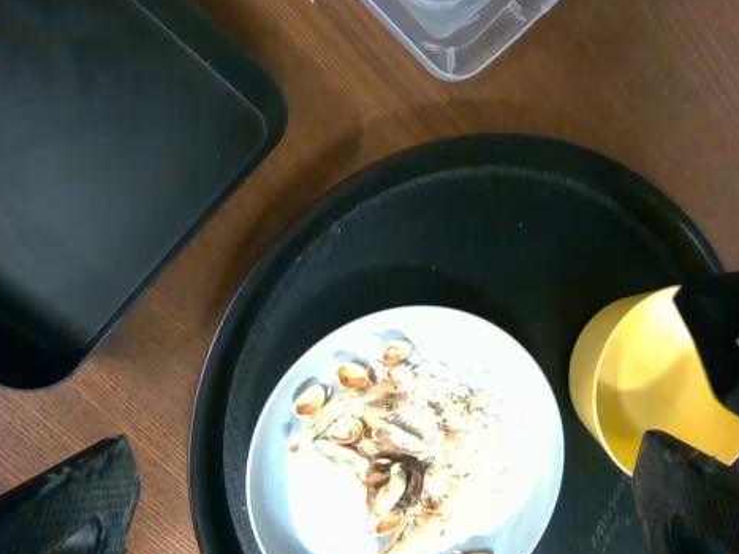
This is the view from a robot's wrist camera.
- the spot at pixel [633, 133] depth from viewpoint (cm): 33.2
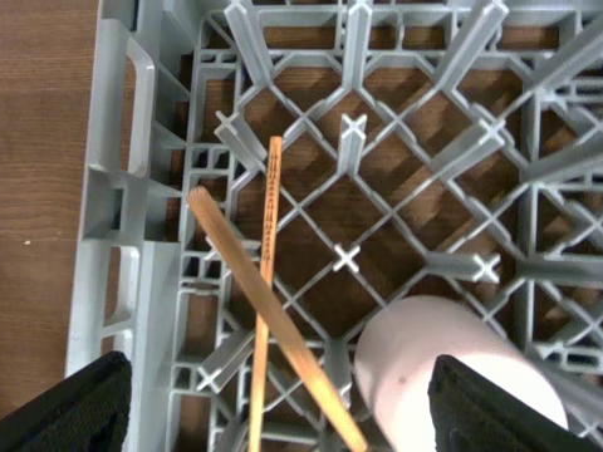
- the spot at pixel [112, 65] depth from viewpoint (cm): 17.2
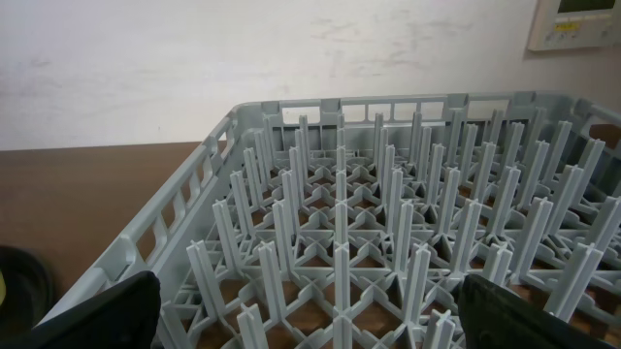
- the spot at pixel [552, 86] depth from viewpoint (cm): 57.6
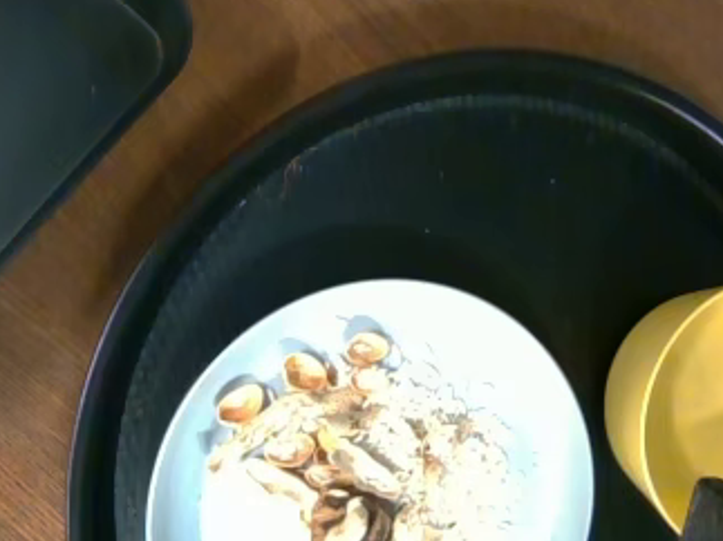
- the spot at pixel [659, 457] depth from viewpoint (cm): 34.4
